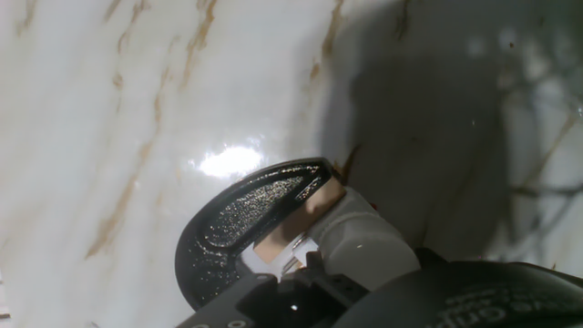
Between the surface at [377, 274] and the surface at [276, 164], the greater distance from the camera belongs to the surface at [276, 164].
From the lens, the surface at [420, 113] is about 0.30 meters away.
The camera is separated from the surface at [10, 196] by 0.29 meters.
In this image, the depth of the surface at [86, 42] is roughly 0.29 meters.
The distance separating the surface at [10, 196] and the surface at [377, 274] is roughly 0.27 meters.
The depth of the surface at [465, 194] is 0.31 meters.
